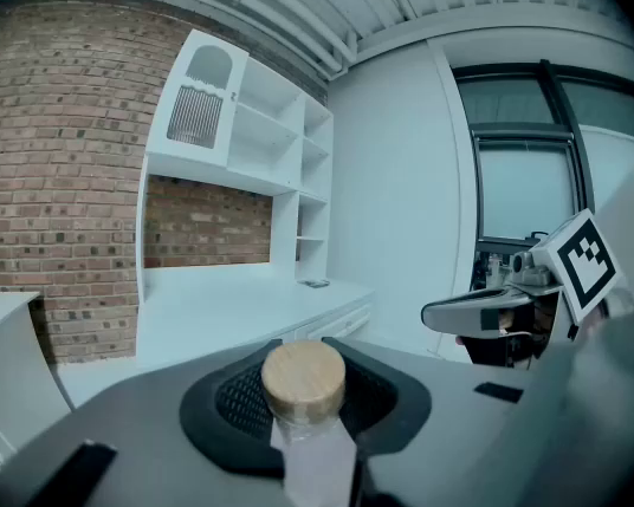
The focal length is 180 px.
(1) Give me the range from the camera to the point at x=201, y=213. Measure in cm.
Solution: approximately 81 cm
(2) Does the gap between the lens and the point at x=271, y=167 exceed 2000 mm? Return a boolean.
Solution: false
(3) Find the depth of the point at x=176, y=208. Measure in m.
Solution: approximately 0.71 m
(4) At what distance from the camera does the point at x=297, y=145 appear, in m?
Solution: approximately 0.90 m
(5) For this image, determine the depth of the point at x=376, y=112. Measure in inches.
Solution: approximately 43 in
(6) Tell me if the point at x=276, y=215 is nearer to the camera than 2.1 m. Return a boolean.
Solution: true
